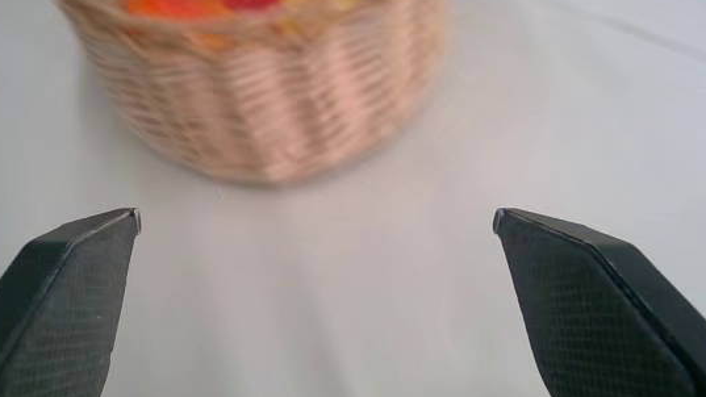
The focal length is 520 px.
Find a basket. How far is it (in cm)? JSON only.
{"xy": [250, 38], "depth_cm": 18.9}
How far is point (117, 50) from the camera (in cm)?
21.0
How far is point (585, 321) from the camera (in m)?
0.07
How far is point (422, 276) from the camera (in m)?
0.22
